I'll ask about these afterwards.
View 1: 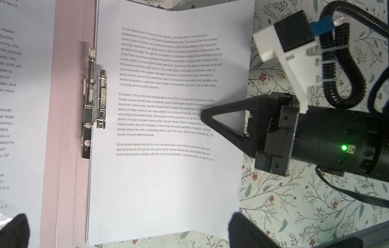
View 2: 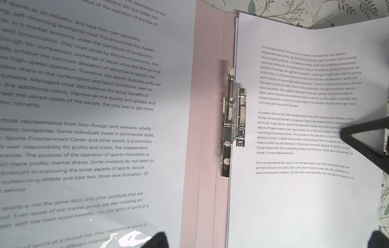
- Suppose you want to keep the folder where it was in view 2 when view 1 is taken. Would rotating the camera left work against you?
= no
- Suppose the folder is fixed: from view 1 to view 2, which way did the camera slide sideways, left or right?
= left
